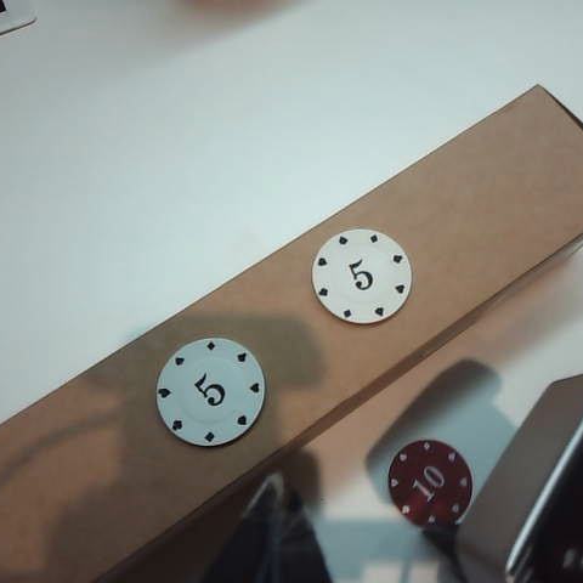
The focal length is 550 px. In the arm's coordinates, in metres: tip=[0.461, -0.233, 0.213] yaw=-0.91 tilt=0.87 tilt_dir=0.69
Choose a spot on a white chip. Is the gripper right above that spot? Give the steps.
White chip: pixel (211, 388)
Going straight down, the gripper lands at: (316, 508)
Gap right in the picture ≈ -0.036 m
Gap up in the picture ≈ 0.040 m
Picture right, in the arm's axes = (cos(yaw), sin(yaw)) = (cos(-0.91), sin(-0.91)) = (0.614, -0.790)
Picture up, in the arm's axes = (-sin(yaw), cos(yaw)) = (0.790, 0.614)
Move = gap right × picture right + gap up × picture up = -0.036 × (0.614, -0.790) + 0.040 × (0.790, 0.614) = (0.009, 0.053) m
Goal = tip + move = (0.461, -0.233) + (0.009, 0.053) = (0.470, -0.180) m
Distance to move = √(0.009² + 0.053²) = 0.054 m
Lined up (within 0.02 m)? 0.054 ≥ 0.02, so no
